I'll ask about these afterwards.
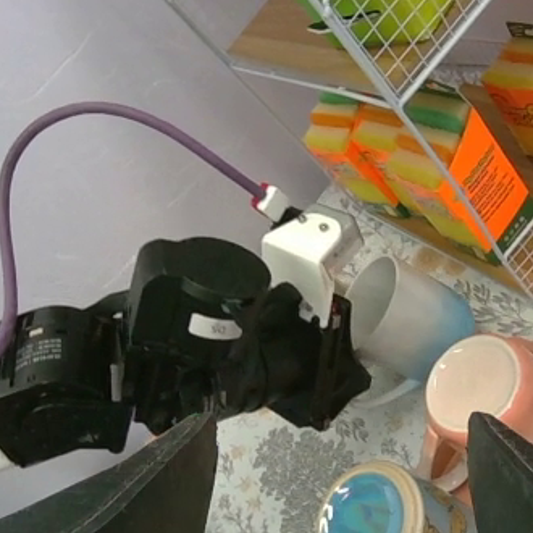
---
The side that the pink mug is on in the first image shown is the right.
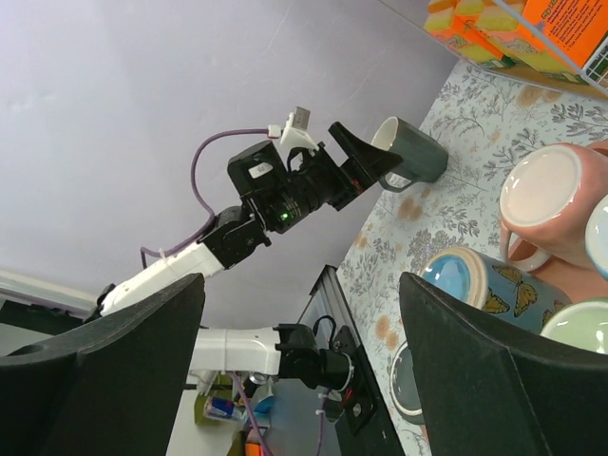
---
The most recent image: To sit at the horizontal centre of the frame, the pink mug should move left.
